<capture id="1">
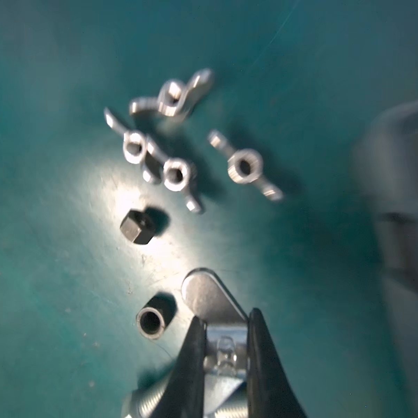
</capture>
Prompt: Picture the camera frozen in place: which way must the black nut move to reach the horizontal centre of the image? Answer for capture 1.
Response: right

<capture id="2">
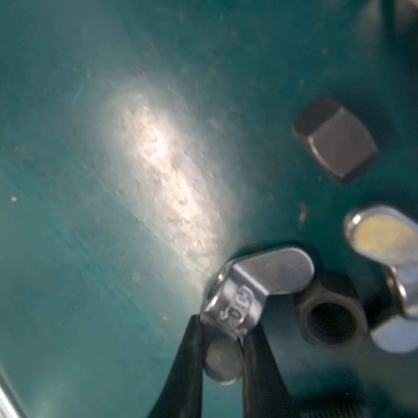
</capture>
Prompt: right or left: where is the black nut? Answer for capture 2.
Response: right

